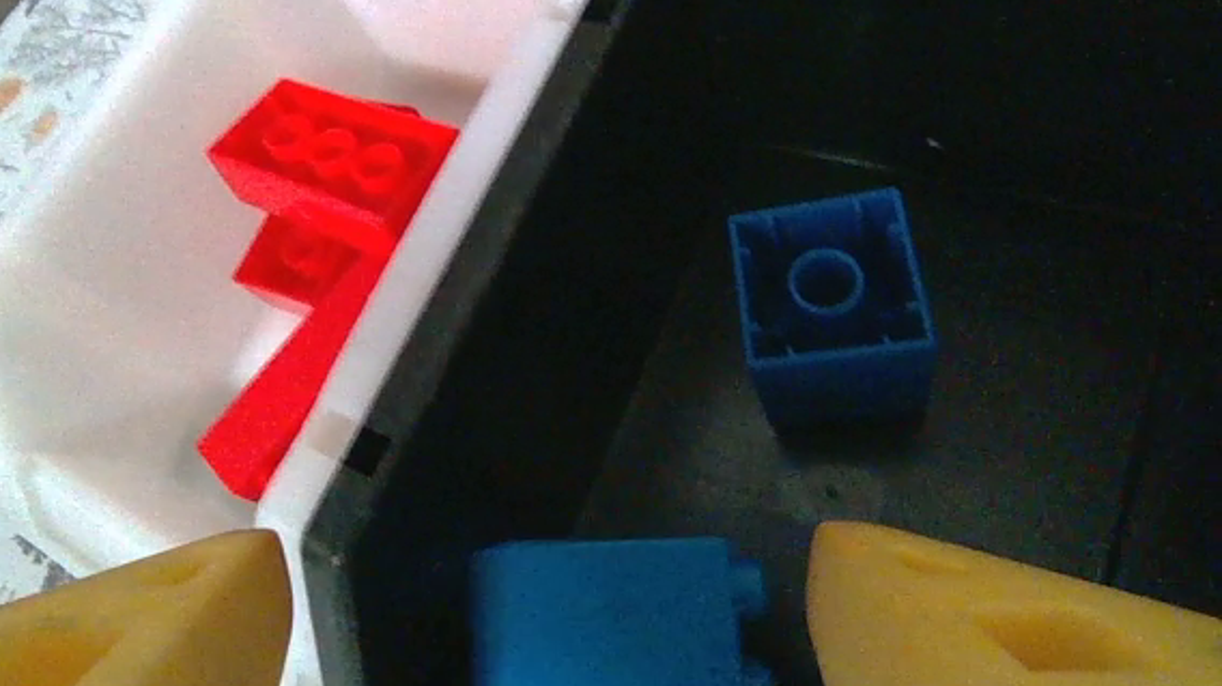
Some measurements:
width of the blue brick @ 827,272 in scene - 3 centimetres
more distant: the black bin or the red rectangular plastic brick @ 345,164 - the red rectangular plastic brick
